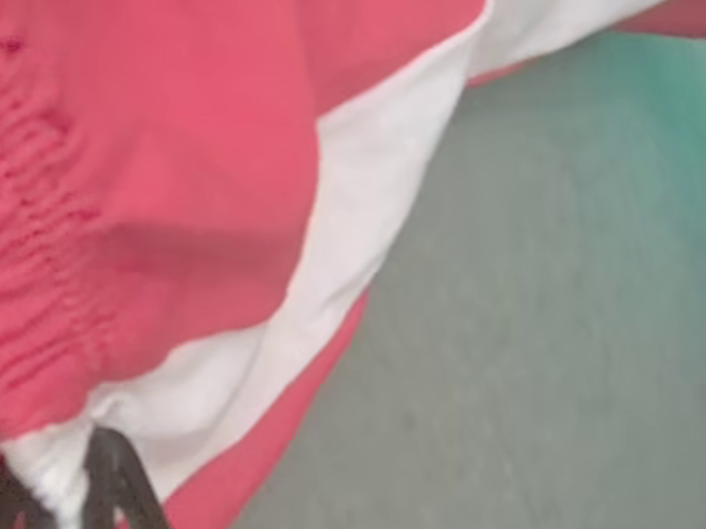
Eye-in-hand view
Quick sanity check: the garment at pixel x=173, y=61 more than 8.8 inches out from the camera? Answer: no
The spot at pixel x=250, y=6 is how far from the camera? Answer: approximately 5 inches
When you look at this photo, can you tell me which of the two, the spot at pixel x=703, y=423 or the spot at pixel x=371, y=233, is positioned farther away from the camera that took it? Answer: the spot at pixel x=703, y=423
